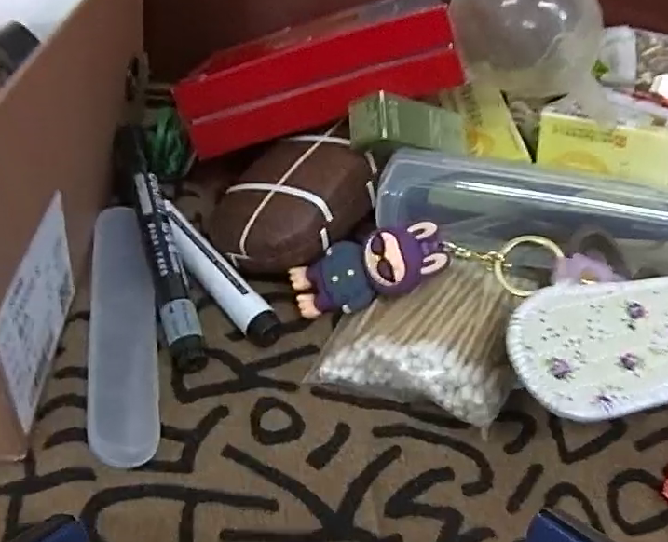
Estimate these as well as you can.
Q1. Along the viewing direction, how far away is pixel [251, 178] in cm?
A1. From the look of it, pixel [251, 178] is 33.0 cm from the camera.

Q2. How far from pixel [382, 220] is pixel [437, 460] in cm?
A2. The direct distance between pixel [437, 460] and pixel [382, 220] works out to 10.7 cm.

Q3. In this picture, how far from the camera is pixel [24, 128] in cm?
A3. The scene depth at pixel [24, 128] is 21.4 cm.

